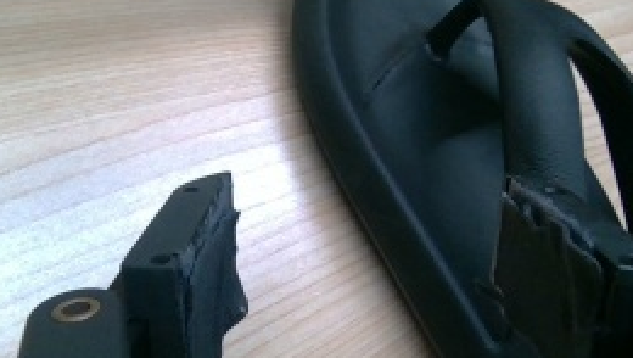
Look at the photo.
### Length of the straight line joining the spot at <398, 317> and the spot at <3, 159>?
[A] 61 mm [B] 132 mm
[B] 132 mm

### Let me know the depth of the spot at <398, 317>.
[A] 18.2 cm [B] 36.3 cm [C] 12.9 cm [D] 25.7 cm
[A] 18.2 cm

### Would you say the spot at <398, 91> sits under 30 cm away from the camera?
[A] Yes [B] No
[A] Yes

